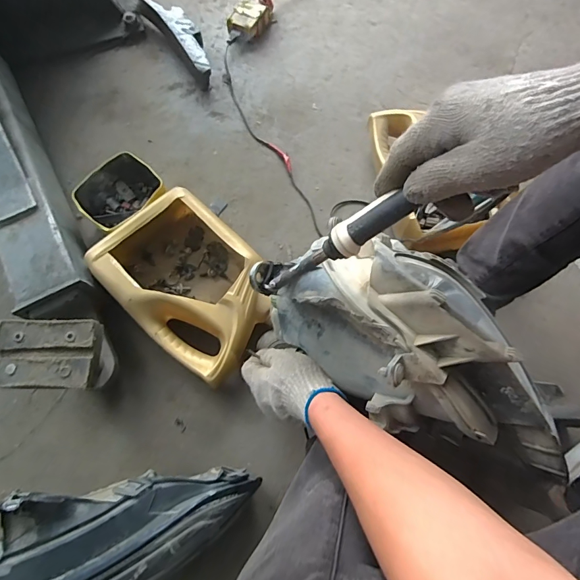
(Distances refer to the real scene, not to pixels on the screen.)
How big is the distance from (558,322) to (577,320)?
34mm

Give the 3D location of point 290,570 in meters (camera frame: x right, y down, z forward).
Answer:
(0.000, 0.184, 0.258)

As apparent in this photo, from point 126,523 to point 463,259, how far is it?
53.9 centimetres

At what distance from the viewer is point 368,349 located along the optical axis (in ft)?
1.332

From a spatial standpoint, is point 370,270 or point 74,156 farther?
point 74,156

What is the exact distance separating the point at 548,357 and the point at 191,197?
0.649m

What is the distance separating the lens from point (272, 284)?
39.8 centimetres

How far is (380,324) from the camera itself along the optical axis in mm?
374

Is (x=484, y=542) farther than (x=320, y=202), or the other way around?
(x=320, y=202)

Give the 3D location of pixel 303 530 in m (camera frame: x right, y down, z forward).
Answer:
(0.010, 0.181, 0.294)

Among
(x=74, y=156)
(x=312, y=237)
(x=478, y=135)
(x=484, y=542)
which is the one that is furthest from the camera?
(x=74, y=156)

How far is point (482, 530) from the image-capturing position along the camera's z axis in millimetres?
224

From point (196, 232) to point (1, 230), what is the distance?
0.298m

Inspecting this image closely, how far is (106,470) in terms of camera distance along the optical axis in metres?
0.590

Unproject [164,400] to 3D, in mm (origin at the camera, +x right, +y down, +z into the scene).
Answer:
(-200, 177, 629)

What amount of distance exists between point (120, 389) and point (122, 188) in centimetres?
36.3

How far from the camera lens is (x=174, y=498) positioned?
482mm

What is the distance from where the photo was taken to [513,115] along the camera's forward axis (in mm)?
230

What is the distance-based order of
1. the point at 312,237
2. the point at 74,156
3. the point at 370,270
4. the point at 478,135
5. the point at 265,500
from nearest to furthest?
the point at 478,135 < the point at 370,270 < the point at 265,500 < the point at 312,237 < the point at 74,156

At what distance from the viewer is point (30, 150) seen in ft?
2.215

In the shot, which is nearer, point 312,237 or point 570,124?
point 570,124

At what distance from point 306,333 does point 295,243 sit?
30.2 cm

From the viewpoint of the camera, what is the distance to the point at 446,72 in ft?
2.866
